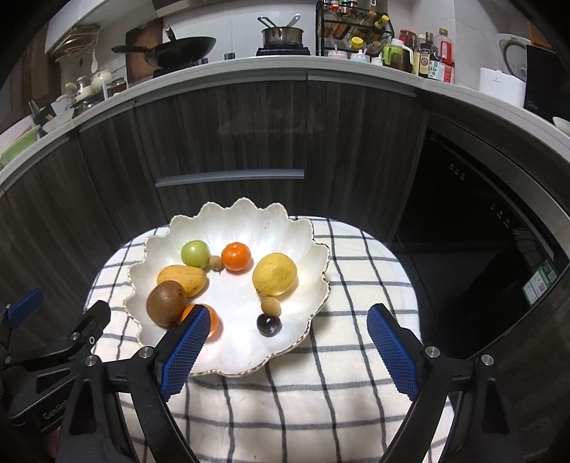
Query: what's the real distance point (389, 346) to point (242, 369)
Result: 16.1 centimeters
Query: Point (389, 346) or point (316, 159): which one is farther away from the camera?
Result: point (316, 159)
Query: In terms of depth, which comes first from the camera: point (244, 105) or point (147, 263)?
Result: point (147, 263)
